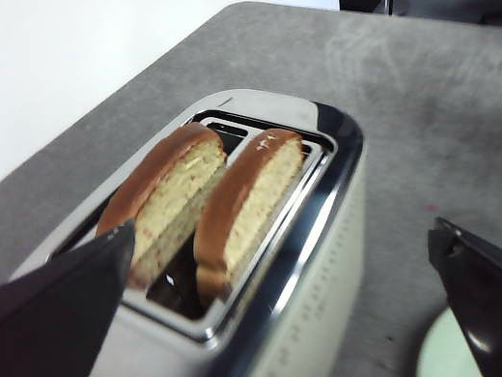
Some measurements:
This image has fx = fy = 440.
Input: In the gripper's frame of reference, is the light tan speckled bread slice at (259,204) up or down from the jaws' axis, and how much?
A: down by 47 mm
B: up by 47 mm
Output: A
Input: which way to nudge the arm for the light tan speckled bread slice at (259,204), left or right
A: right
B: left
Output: B
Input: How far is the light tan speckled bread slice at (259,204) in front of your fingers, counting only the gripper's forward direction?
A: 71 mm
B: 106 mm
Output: B
